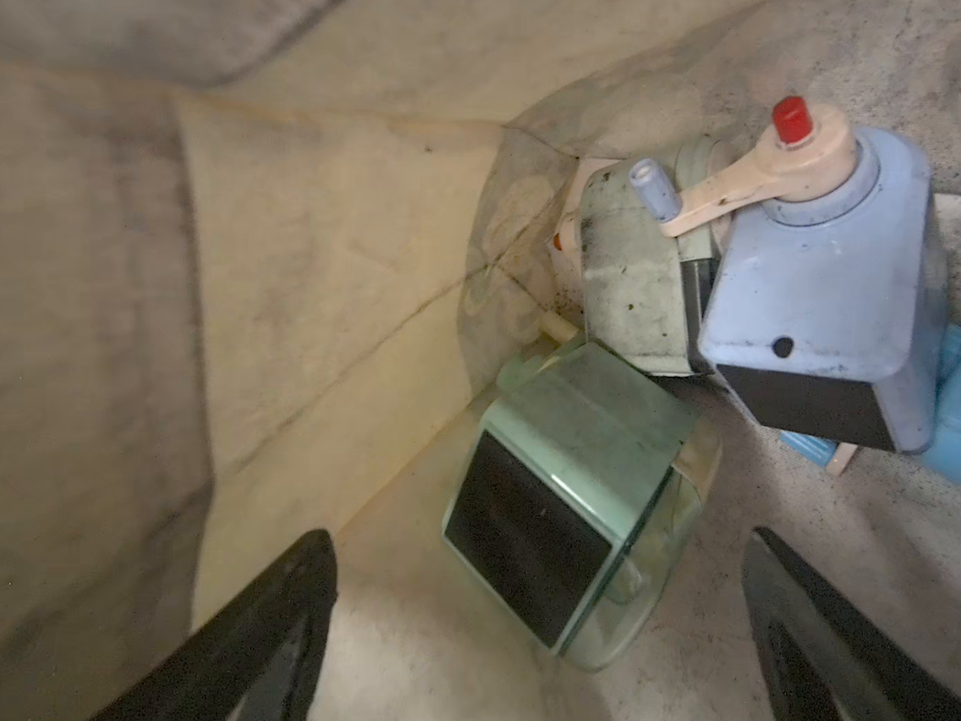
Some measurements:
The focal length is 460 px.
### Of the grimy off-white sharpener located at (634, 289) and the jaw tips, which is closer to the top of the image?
the grimy off-white sharpener located at (634, 289)

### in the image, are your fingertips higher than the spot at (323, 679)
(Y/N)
Y

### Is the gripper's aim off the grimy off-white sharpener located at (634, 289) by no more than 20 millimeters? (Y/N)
N

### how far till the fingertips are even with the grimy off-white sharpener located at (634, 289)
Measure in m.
0.106 meters

